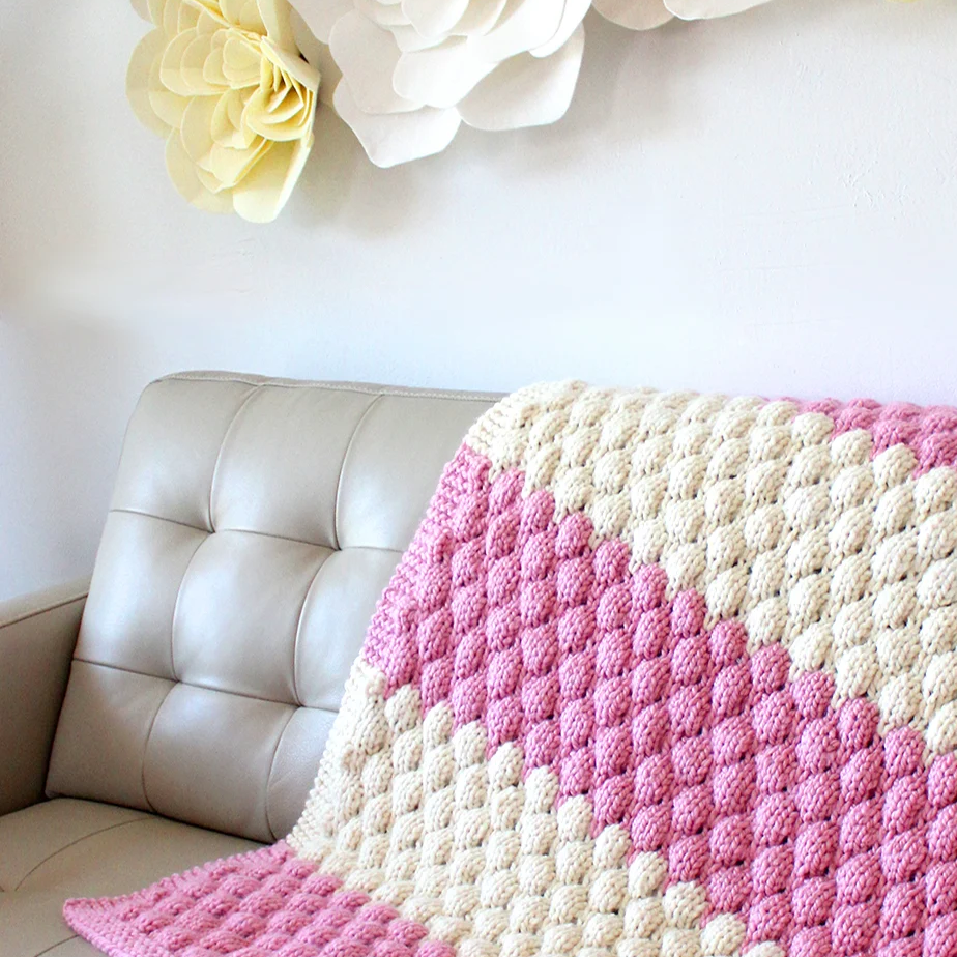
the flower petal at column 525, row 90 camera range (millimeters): 2124
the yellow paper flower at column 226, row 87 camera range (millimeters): 2308
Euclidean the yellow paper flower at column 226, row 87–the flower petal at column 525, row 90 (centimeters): 37.0
